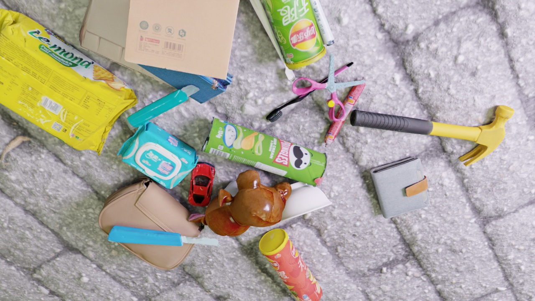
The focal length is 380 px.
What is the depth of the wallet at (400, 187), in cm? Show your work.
Opposite edges: (394, 161), (409, 211)
Physical size parallel to the image plane ≈ 11.0 cm
Apparent size = √((409 - 394)² + (211 - 161)²) = 52 px
Depth = focal length × physical size / apparent size = 380 × 11.0 / 52 = 80.4 cm
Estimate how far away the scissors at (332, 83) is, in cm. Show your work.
Opposite edges: (294, 80), (345, 118)
Physical size parallel to the image plane ≈ 11.3 cm
Apparent size = √((345 - 294)² + (118 - 80)²) = 64 px
Depth = focal length × physical size / apparent size = 380 × 11.3 / 64 = 67.1 cm
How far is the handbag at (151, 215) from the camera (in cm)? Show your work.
Opposite edges: (110, 194), (186, 256)
Physical size parallel to the image plane ≈ 20.8 cm
Apparent size = √((186 - 110)² + (256 - 194)²) = 98 px
Depth = focal length × physical size / apparent size = 380 × 20.8 / 98 = 80.7 cm
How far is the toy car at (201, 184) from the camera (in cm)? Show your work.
Opposite edges: (205, 162), (197, 206)
Physical size parallel to the image plane ≈ 9.3 cm
Apparent size = √((205 - 197)² + (206 - 162)²) = 45 px
Depth = focal length × physical size / apparent size = 380 × 9.3 / 45 = 78.5 cm
